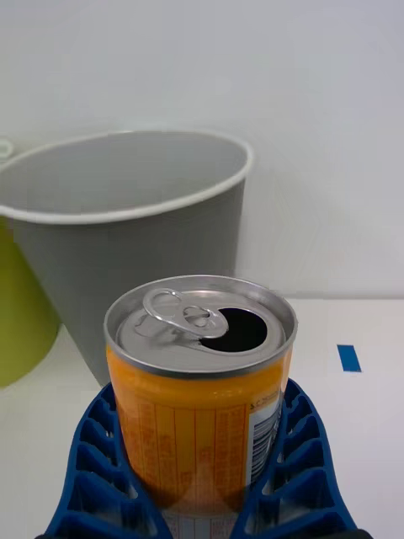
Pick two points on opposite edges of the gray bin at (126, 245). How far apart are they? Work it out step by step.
Actual span ≈ 18.7 cm
Edges: (40, 282), (252, 158)
Span in the image = √((252 − 40)² + (282 − 158)²) = 246 px
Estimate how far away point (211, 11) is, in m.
0.285
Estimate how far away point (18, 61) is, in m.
0.320
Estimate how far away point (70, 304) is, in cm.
24.8
